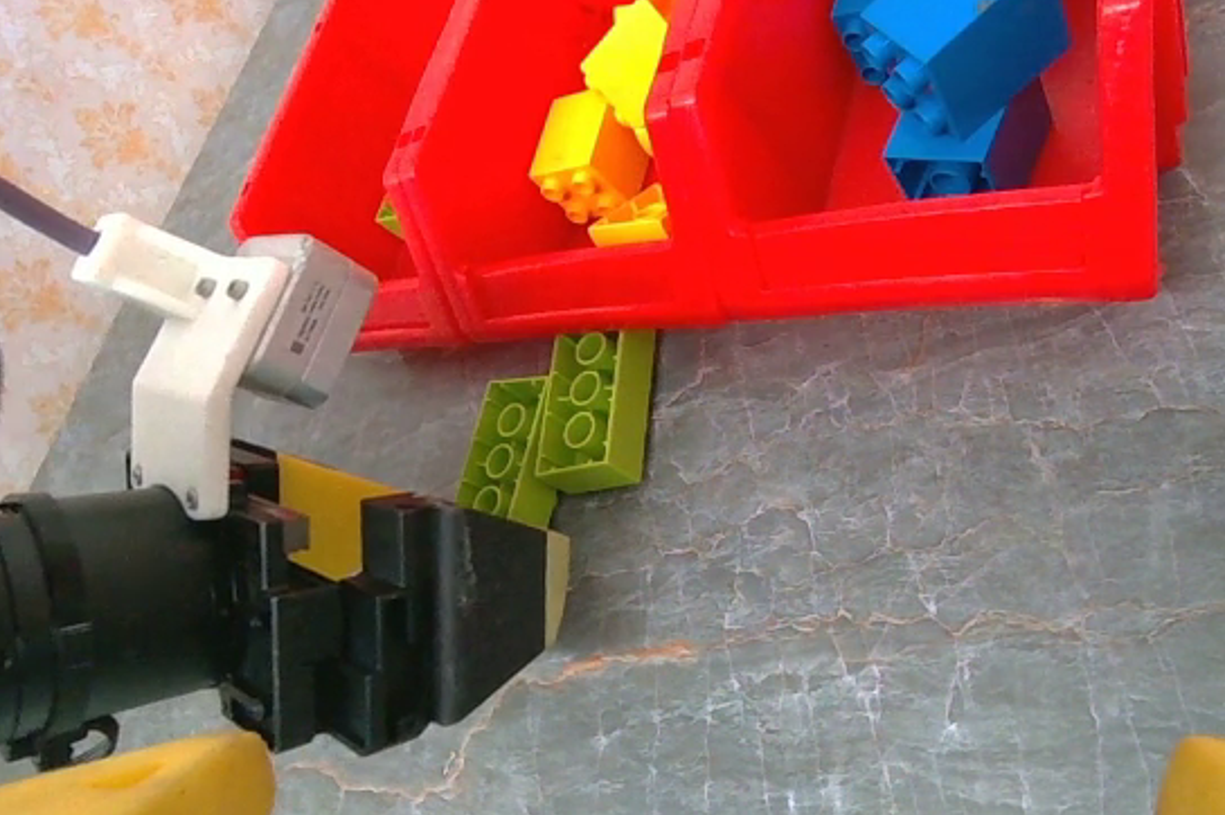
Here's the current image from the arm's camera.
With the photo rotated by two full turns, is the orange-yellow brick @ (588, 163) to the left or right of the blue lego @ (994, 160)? left
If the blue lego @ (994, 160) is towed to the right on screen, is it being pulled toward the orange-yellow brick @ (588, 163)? no
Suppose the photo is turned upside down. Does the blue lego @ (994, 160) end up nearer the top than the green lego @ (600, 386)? no
